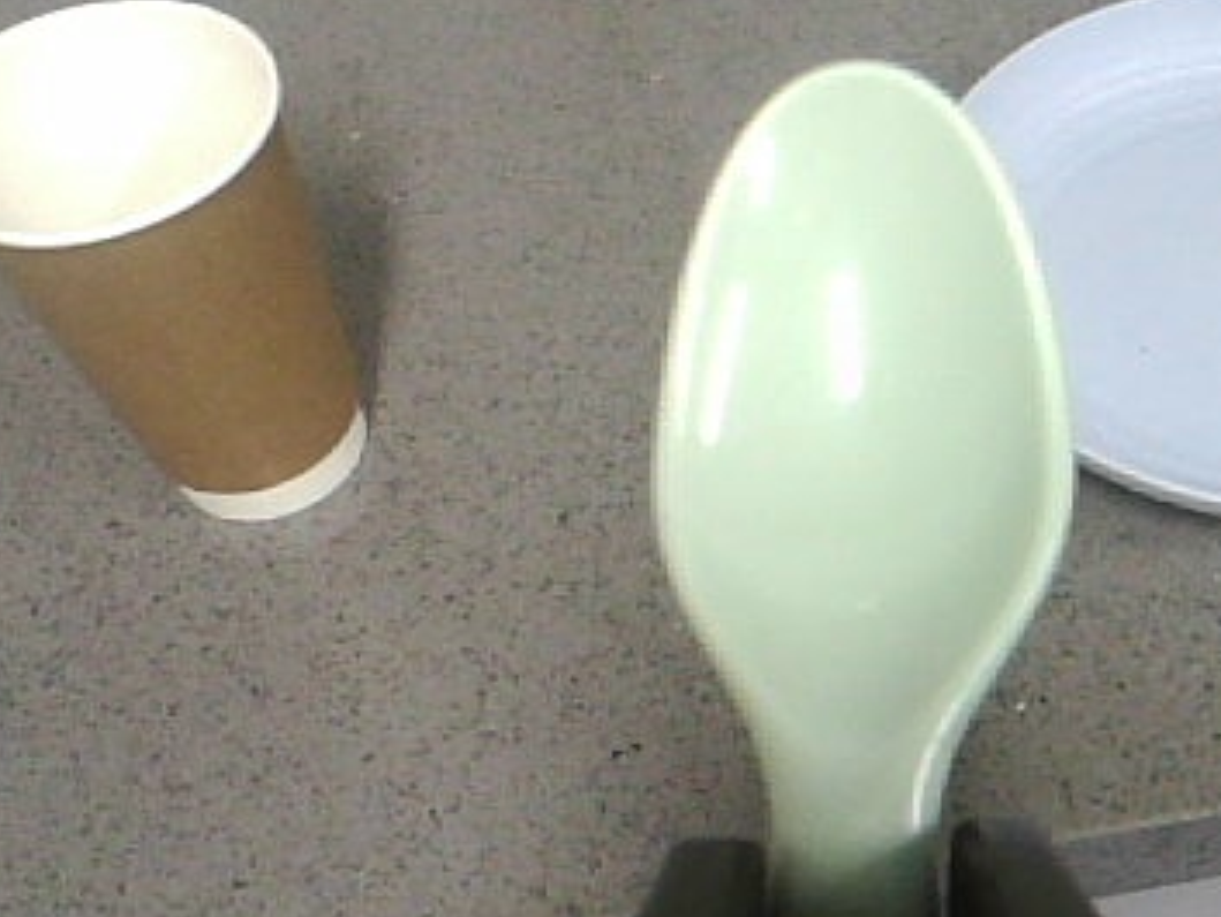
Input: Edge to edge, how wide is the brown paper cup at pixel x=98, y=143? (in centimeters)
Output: The brown paper cup at pixel x=98, y=143: about 7.6 centimeters.
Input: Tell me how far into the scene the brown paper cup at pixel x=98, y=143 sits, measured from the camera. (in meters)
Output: It's about 0.452 meters away.
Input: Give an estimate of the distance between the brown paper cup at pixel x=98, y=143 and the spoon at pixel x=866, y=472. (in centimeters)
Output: Straight line: 38.8 centimeters.
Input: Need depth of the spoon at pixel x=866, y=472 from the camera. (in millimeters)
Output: Looks like 132 millimeters.
